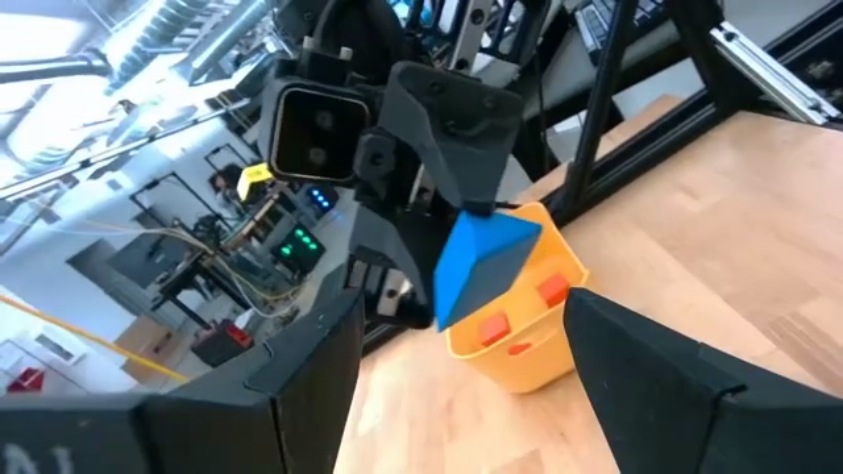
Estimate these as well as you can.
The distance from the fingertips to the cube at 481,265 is 2 centimeters.
